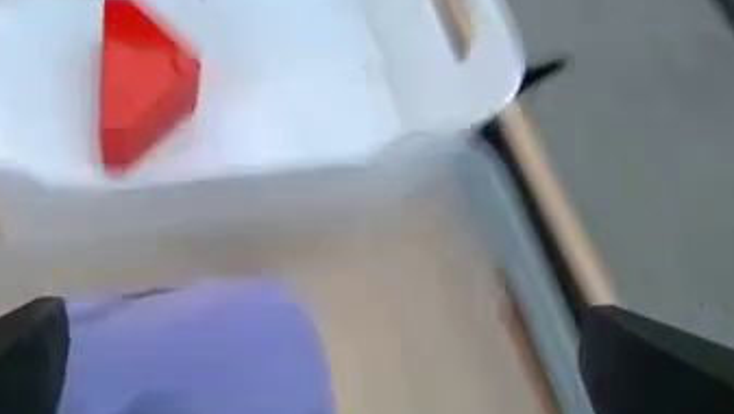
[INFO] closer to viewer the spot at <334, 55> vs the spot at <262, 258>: the spot at <262, 258>
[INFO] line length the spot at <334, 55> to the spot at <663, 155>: 1.430m
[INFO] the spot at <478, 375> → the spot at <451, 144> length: 0.094m
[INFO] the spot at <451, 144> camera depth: 0.253m
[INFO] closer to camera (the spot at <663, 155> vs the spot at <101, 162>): the spot at <101, 162>
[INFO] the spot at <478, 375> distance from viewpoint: 0.285m
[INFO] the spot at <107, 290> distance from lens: 0.258m
